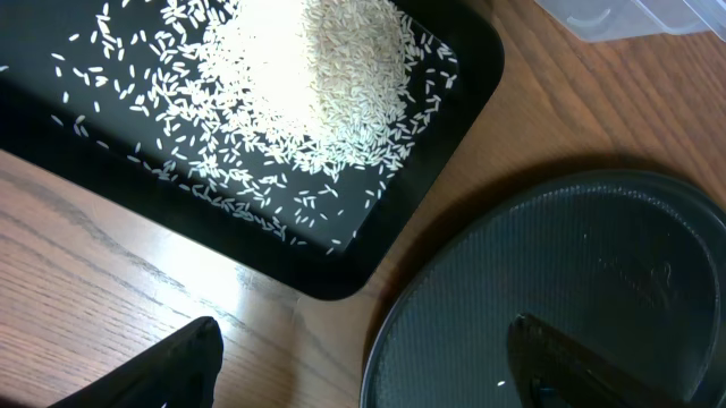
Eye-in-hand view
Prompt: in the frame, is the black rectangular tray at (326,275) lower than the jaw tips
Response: No.

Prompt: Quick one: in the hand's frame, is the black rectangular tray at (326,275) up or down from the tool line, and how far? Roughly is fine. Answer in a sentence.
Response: Go 0.08 m down.

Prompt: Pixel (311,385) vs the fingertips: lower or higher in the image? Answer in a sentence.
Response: Pixel (311,385) is lower in the image.

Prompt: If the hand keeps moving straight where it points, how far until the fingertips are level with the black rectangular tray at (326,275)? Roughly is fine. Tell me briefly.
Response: Approx. 0.13 m.

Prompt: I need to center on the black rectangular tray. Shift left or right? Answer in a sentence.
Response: That's left.

